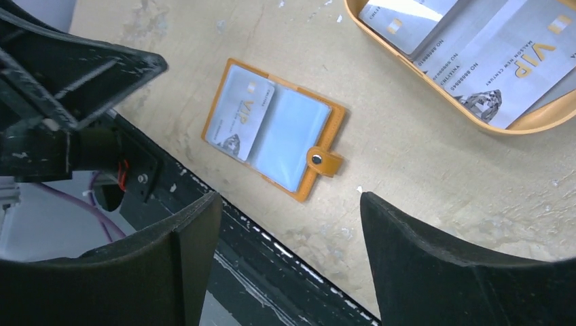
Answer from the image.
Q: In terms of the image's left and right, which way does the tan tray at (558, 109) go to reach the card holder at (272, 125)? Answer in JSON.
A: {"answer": "left"}
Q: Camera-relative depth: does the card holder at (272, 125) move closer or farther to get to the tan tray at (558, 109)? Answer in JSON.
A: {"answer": "closer"}
